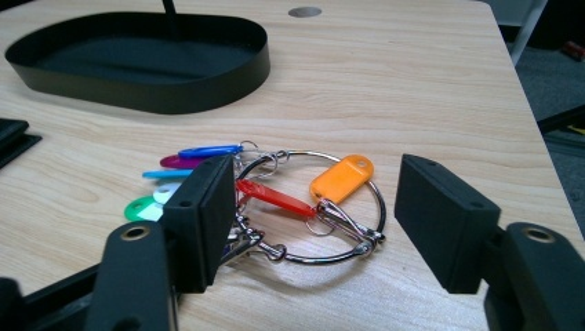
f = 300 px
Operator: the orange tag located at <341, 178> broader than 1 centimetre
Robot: yes
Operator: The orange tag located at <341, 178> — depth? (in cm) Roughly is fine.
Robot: 18 centimetres
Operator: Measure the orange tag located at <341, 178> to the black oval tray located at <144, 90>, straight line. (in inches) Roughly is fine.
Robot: 7 inches
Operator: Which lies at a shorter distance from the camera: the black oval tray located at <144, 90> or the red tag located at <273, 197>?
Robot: the red tag
